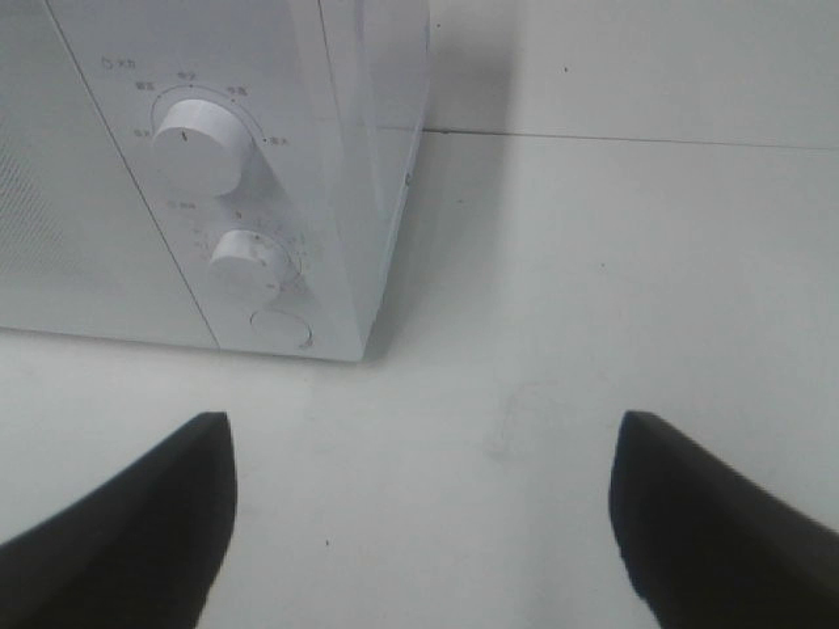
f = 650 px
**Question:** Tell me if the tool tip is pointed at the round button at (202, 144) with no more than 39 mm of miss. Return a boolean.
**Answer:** False

